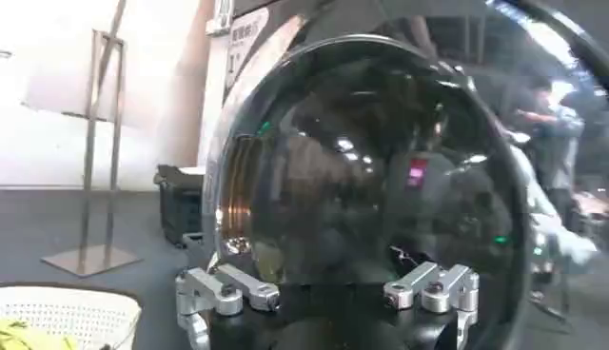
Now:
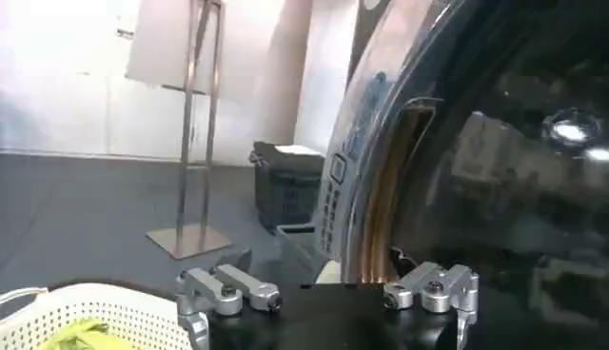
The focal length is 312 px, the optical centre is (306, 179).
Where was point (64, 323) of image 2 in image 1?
out of view
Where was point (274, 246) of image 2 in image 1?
[181, 257]
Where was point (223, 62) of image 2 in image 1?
[126, 92]
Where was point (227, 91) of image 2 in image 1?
[131, 118]
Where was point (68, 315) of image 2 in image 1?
out of view
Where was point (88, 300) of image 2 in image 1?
[3, 303]
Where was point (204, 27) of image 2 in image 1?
[106, 60]
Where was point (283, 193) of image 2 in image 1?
[188, 209]
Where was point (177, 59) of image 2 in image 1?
[79, 89]
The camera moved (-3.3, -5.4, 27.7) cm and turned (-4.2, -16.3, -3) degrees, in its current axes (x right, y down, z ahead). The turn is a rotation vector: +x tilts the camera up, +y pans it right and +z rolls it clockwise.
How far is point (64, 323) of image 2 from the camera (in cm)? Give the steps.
Same point in image 1: out of view, so can't triangulate
Depth by eye ≈ 64.0 cm
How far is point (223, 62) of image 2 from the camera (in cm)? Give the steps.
Same point in image 1: (126, 92)
Lens distortion: small
Without the rotation = (126, 92) rotated by (4.2, 16.3, 3) degrees = (232, 71)
Parallax in x = 232 - 223 = 9 px, too small to triangulate
Depth by eye ≈ 135.4 cm
